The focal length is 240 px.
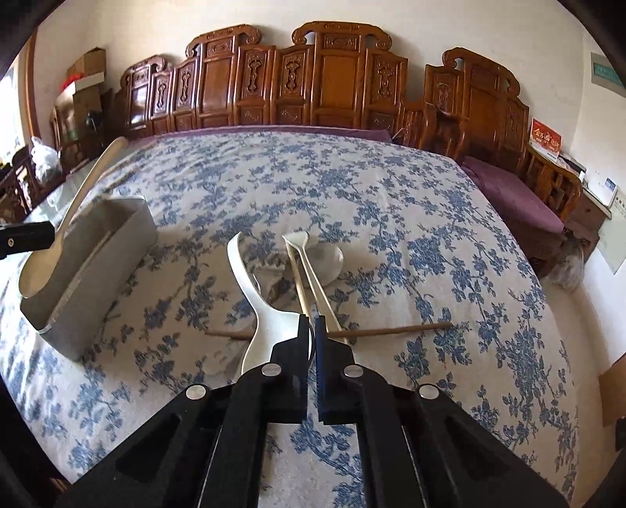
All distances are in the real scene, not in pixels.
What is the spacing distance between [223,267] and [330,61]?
126.8cm

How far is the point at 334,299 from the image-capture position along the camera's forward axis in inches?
8.39

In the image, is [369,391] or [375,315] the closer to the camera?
[369,391]

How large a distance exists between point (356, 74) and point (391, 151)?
79.7cm

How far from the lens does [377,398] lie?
0.208 feet

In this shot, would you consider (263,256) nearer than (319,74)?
Yes

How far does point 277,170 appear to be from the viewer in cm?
40.7

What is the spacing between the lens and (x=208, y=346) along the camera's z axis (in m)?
0.174

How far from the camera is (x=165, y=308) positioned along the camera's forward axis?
195 mm

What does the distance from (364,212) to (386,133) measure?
97.1cm

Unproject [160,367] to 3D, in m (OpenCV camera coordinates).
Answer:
(-0.122, 0.084, 0.155)

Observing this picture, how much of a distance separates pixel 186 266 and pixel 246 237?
77mm

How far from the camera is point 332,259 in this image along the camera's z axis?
230 millimetres

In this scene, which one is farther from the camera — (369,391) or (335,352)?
(335,352)

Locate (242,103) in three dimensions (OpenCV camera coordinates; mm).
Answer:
(-387, -903, 1100)

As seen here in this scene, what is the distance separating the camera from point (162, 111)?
115.2cm

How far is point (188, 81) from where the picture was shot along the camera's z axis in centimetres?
103.9
